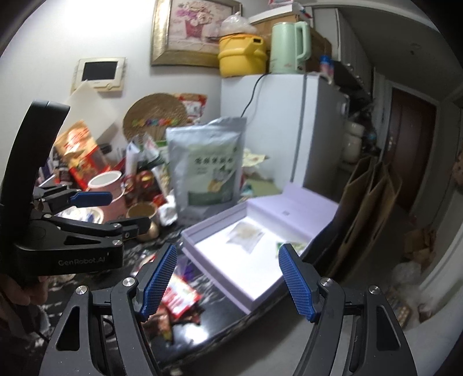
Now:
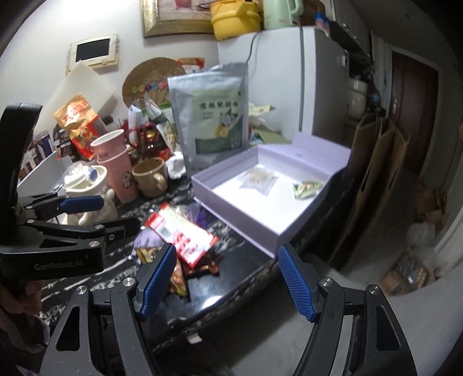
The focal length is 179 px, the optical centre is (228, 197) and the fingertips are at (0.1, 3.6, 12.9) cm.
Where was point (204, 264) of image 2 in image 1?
[188, 315]
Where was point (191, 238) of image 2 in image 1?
[178, 291]
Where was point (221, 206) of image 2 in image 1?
[206, 261]
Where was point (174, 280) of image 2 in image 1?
[161, 327]
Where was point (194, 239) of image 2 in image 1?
[181, 292]
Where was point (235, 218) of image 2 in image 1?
[218, 274]
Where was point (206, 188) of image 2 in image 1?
[194, 243]
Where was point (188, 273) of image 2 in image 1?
[174, 321]
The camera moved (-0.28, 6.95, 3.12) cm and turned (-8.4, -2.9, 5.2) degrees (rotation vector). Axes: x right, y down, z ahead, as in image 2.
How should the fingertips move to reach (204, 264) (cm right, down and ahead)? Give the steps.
In image 1: (188, 315)
Lens distortion: too large to triangulate
Depth ≈ 25.3 cm
Right of the camera ≈ -3.5 cm
Down from the camera ≈ 10.1 cm
Offset = (right, down, depth) - fingertips = (-3.5, 10.1, 25.3) - (0.1, 3.6, 12.9) = (-3.6, 6.5, 12.4) cm
Is that point where the fingertips would close? no
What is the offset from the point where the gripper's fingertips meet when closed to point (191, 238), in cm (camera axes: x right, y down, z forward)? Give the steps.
In image 1: (178, 291)
Lens distortion: too large to triangulate
Depth ≈ 26.7 cm
Right of the camera ≈ -5.6 cm
Down from the camera ≈ 6.3 cm
Offset = (right, down, depth) - fingertips = (-5.6, 6.3, 26.7) - (0.1, 3.6, 12.9) = (-5.7, 2.7, 13.8) cm
Is that point where the fingertips would close? no
